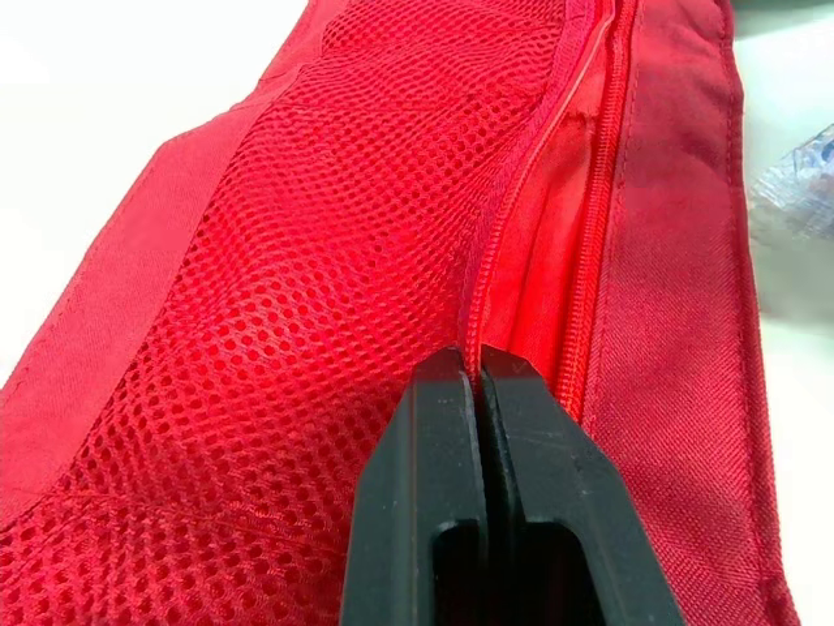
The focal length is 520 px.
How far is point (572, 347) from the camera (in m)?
0.109
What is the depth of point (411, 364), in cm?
10.5
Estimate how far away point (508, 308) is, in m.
0.117
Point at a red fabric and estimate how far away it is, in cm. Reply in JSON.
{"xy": [383, 209], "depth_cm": 13.1}
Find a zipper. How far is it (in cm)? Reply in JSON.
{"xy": [571, 372], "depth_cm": 10.5}
